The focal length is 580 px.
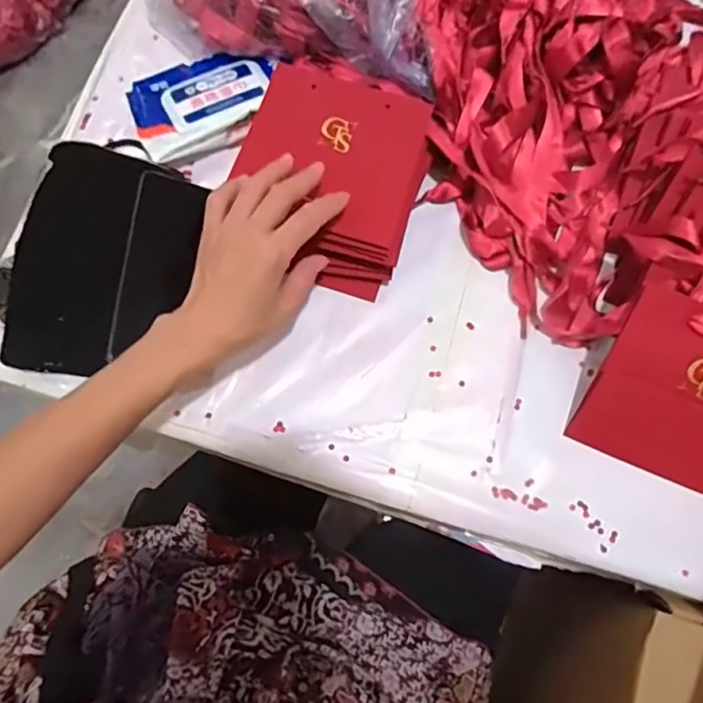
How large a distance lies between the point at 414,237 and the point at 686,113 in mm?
248

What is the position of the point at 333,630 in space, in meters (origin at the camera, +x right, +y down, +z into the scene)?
(-0.016, 0.243, 0.516)

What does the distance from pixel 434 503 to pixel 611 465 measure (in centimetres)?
14.8

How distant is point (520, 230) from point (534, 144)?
3.10 inches

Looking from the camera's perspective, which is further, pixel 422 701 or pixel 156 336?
pixel 422 701

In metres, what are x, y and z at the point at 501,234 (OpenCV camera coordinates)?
(0.128, -0.100, 0.491)

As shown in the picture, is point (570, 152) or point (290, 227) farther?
point (570, 152)

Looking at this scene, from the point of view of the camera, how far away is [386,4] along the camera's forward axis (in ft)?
1.520

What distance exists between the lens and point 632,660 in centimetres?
45.2

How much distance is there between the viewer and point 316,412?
0.485 meters

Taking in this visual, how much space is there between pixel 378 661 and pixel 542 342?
321 millimetres

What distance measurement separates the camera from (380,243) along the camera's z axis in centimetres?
45.7

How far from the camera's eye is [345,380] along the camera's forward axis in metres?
0.492

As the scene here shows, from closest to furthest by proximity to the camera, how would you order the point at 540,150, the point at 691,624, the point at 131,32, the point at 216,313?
the point at 216,313
the point at 691,624
the point at 540,150
the point at 131,32

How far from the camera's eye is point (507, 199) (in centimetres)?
48.5

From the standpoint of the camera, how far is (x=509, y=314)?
50.0 centimetres

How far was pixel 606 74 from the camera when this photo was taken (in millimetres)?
504

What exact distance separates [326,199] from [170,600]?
0.346 m

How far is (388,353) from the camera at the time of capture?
494 mm

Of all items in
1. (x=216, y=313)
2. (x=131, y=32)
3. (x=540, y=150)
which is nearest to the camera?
(x=216, y=313)

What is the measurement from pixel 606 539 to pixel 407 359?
0.210 meters

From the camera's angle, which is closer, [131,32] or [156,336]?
[156,336]

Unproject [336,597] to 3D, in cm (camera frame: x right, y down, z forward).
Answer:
(-1.3, 22.2, 53.2)
